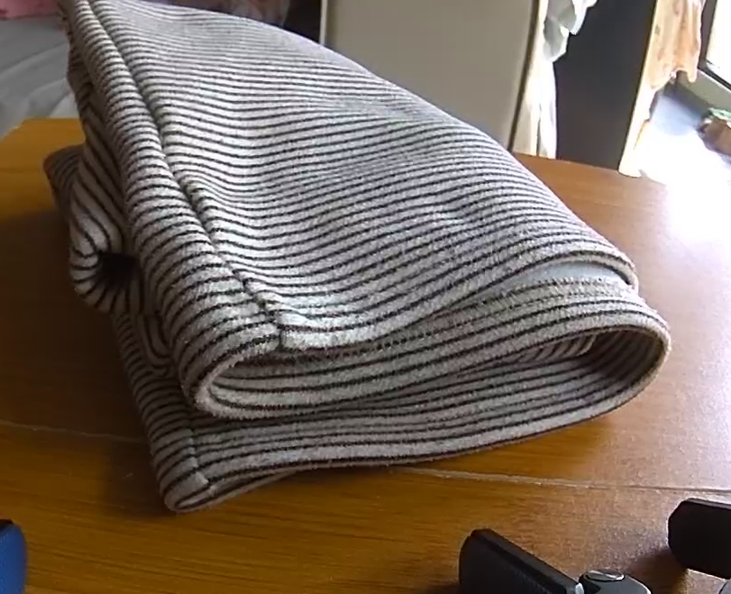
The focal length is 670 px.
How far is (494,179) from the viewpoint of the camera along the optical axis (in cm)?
21.2

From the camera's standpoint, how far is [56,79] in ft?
2.457

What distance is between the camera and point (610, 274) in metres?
0.204

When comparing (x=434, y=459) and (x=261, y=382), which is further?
(x=434, y=459)

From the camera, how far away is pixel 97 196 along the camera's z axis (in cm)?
17.4

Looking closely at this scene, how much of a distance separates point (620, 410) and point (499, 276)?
0.076m

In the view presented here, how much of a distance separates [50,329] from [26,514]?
80mm

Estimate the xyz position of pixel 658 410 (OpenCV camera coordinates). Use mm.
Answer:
(102, 36, 215)

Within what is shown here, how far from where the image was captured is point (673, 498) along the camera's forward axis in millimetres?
181

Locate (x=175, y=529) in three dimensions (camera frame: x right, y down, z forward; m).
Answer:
(-0.045, 0.055, 0.150)

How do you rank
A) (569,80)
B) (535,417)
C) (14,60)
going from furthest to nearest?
(569,80), (14,60), (535,417)

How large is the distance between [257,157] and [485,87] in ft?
1.946

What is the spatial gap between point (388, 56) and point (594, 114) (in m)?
0.715

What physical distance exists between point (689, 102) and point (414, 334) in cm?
366.0

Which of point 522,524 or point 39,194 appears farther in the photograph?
point 39,194

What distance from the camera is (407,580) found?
148mm

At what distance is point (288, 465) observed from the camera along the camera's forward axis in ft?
0.506

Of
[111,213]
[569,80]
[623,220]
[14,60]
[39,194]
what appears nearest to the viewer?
[111,213]

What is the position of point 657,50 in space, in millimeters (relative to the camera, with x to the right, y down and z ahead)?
(730, -605, 1465)

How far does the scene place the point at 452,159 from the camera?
217 mm

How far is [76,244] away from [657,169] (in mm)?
2397

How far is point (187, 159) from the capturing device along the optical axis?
0.585 feet

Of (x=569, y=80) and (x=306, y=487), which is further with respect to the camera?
(x=569, y=80)
